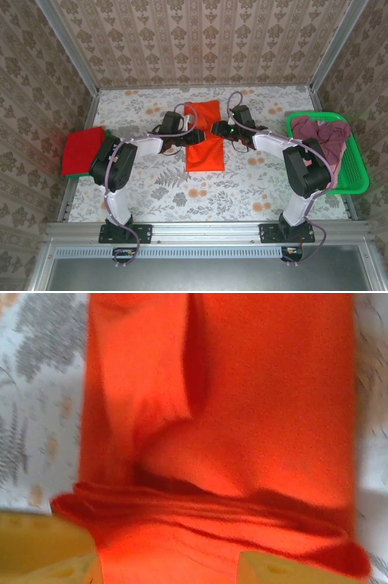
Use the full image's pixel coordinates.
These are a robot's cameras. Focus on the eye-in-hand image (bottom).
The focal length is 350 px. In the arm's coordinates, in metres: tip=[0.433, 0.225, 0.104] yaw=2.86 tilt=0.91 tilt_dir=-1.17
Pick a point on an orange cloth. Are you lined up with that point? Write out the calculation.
Orange cloth: pixel (235, 355)
Where the gripper would land if lowered vertically: (270, 548)
Gap right in the picture: about -0.011 m
Gap up in the picture: about 0.088 m
Picture right, in the arm's axes = (cos(yaw), sin(yaw)) = (cos(2.86), sin(2.86)) = (-0.961, 0.278)
Picture up, in the arm's axes = (-sin(yaw), cos(yaw)) = (-0.278, -0.961)
Move = gap right * picture right + gap up * picture up = -0.011 * (-0.961, 0.278) + 0.088 * (-0.278, -0.961) = (-0.014, -0.088) m
New position = tip + move = (0.433, 0.225) + (-0.014, -0.088) = (0.419, 0.137) m
Distance to move = sqrt((-0.014)^2 + (-0.088)^2) = 0.089 m
Lined up (within 0.02 m)? 0.089 >= 0.02, so no
